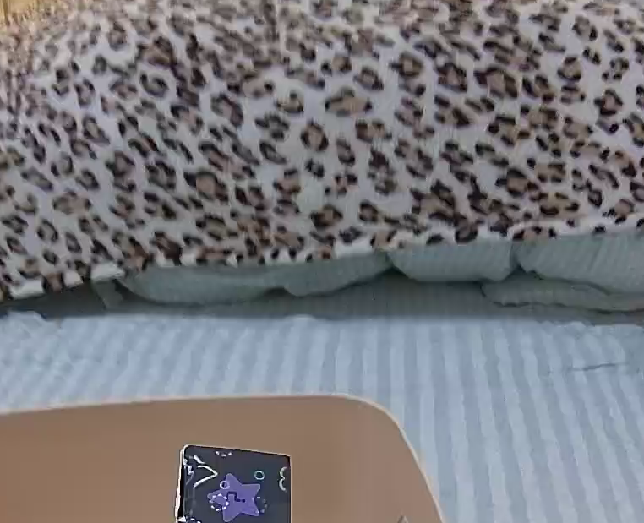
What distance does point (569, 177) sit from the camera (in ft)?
1.955

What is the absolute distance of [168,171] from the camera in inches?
24.43

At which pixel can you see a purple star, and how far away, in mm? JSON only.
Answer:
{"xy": [234, 503], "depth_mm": 110}

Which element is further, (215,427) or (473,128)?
(473,128)

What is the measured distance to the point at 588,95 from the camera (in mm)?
581

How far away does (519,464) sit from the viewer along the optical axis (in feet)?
1.447

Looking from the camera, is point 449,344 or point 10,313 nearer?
point 449,344

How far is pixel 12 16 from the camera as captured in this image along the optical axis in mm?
1424

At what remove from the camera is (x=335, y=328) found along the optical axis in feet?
2.124

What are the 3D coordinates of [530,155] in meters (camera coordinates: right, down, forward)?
(0.205, -0.112, 0.600)

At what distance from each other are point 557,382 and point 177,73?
0.470 m

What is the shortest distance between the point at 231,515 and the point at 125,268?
1.939ft

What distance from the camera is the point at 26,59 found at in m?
0.681

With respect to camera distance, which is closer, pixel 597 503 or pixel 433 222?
pixel 597 503

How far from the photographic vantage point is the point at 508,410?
505 mm

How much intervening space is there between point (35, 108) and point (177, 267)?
9.45 inches

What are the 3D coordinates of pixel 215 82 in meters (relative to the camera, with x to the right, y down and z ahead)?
(-0.099, -0.183, 0.614)

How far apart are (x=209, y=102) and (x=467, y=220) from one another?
10.91 inches
